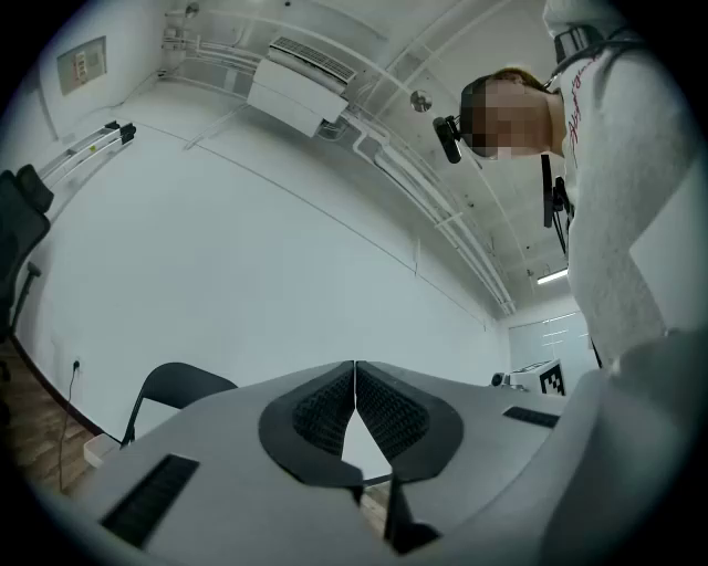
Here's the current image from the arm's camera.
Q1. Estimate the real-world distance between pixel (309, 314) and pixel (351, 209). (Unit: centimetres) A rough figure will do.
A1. ~112 centimetres

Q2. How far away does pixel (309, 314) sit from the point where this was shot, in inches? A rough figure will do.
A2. ~43 inches

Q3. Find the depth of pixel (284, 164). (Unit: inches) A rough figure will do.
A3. ~52 inches

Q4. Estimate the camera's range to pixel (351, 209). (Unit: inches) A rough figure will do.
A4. ~64 inches

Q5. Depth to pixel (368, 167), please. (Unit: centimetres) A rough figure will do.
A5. ~209 centimetres

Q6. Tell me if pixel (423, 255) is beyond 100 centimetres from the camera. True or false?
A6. True

